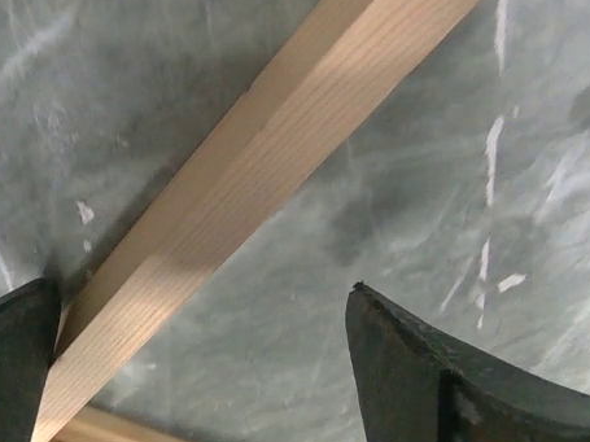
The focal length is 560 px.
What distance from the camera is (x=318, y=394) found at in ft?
0.663

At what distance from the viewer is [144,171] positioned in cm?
12.8

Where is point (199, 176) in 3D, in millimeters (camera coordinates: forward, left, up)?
(122, 21, 10)

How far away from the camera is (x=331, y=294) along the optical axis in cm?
16.8

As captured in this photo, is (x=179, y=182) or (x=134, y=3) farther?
(x=179, y=182)

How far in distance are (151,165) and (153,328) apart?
0.136ft

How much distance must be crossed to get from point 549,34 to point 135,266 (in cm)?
10.5

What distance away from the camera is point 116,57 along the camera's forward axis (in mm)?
109

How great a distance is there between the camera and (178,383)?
0.182 metres

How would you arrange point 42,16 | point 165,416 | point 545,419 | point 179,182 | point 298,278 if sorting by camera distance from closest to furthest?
point 545,419, point 42,16, point 179,182, point 298,278, point 165,416

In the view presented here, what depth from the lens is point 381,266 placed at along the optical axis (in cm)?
16.5

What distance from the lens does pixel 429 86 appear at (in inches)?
5.11

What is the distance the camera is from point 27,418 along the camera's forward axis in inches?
4.65

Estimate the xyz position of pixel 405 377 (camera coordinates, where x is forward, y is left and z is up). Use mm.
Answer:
(105, -20, -29)

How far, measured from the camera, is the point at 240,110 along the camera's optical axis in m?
0.119

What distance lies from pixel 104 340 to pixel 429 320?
104 mm

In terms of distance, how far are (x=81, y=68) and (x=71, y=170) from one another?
2.5 cm

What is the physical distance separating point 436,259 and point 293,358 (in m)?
0.056

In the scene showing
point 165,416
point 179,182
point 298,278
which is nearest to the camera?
point 179,182

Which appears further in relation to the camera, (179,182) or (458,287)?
(458,287)

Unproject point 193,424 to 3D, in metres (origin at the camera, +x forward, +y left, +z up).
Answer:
(0.200, 0.037, -0.074)

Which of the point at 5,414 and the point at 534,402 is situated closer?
the point at 534,402

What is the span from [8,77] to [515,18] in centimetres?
10.6
